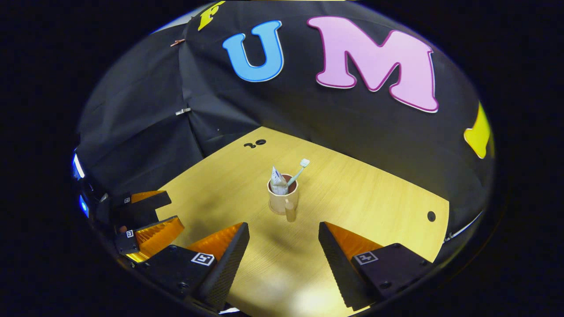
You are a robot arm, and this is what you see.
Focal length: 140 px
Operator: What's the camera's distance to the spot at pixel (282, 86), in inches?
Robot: 16.0 in
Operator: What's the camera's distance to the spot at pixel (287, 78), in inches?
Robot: 14.4 in
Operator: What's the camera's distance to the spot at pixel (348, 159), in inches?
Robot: 18.0 in
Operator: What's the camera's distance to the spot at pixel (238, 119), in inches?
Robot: 25.2 in
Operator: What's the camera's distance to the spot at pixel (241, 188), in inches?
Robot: 16.6 in
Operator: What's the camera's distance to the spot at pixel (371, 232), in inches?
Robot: 9.9 in
